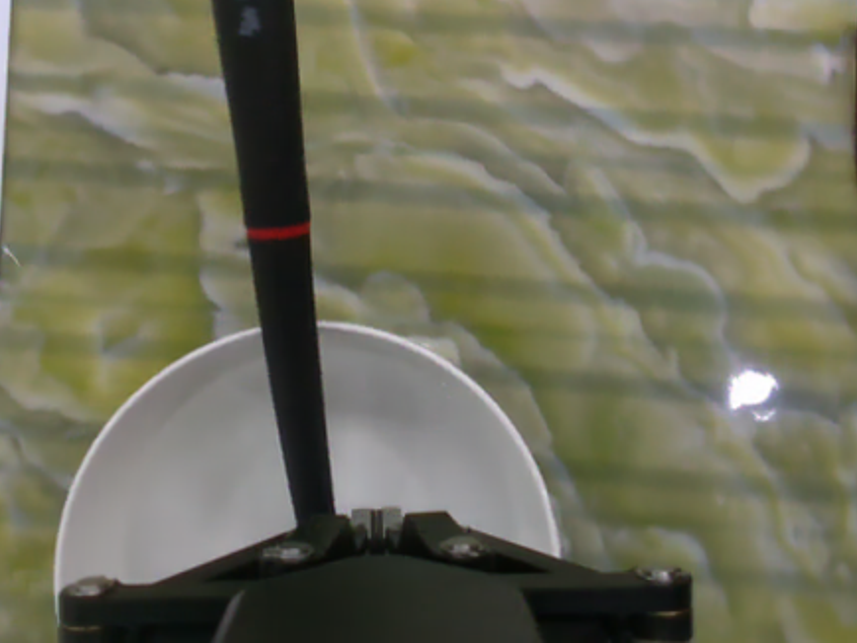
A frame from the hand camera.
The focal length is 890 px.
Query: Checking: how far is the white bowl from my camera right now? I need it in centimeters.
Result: 37.6
